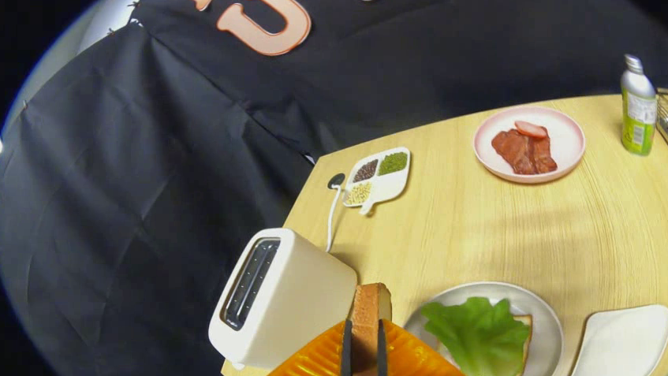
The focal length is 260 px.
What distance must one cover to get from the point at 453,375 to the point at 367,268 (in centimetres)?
35.9

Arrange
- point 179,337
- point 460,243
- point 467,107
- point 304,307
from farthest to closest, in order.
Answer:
1. point 179,337
2. point 467,107
3. point 460,243
4. point 304,307

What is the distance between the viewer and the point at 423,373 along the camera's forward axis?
7.1 cm

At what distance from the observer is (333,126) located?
92.7 cm

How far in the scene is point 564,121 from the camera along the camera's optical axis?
0.307 m

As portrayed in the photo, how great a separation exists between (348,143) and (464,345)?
34.52 inches

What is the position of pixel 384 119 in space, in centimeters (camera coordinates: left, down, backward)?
(-15.3, -25.1, -78.2)

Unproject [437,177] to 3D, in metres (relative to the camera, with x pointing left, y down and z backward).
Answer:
(-0.193, -0.026, -0.461)

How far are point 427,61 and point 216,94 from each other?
782mm

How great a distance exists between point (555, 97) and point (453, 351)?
64.3cm

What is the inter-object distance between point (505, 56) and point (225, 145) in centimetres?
96.8

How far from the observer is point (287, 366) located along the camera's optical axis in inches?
3.19

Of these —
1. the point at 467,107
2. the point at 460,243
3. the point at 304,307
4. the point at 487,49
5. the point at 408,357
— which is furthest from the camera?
the point at 467,107

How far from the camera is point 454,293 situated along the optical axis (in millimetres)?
261

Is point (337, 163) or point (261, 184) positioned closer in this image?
point (337, 163)

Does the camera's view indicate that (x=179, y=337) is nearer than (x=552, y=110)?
No

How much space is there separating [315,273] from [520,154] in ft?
1.220

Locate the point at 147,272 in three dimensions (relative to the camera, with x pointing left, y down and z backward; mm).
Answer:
(704, 319, -725)

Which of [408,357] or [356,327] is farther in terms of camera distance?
[356,327]

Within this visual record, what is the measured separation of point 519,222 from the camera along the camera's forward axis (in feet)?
0.953

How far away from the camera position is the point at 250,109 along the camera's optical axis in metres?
0.949

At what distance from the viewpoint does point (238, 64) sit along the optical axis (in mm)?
797

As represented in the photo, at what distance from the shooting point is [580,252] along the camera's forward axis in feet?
0.653
